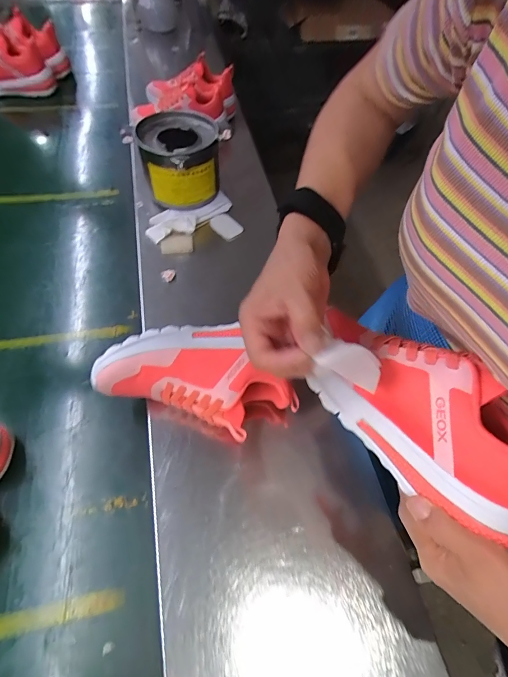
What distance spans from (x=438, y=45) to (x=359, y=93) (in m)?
0.083

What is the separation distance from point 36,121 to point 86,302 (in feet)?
2.285

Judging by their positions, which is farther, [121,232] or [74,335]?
[121,232]

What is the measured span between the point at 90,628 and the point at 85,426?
220 mm

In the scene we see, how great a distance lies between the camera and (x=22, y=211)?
72.2 cm

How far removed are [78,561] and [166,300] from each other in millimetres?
359

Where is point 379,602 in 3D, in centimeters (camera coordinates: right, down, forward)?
(13.5, 28.3, 39.0)

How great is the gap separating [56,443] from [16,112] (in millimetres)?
907

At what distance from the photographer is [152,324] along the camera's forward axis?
0.553 m

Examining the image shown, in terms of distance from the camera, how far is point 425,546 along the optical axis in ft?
0.866

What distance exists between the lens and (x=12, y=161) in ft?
3.552

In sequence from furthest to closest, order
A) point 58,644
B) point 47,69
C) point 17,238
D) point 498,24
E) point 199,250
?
1. point 47,69
2. point 17,238
3. point 199,250
4. point 58,644
5. point 498,24

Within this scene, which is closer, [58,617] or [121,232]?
[58,617]

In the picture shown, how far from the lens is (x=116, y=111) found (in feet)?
3.136

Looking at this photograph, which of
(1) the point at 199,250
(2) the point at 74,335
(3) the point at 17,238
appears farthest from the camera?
(3) the point at 17,238

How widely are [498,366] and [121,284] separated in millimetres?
558

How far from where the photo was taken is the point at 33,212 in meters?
0.724

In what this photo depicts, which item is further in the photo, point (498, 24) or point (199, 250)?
point (199, 250)

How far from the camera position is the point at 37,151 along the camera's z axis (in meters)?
1.072

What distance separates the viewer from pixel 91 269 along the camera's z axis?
2.072ft

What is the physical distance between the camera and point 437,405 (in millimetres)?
265

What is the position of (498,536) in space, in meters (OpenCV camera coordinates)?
(0.167, 0.136, 0.249)

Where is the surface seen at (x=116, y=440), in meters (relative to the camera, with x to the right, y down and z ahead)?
(-0.182, 0.136, 0.484)
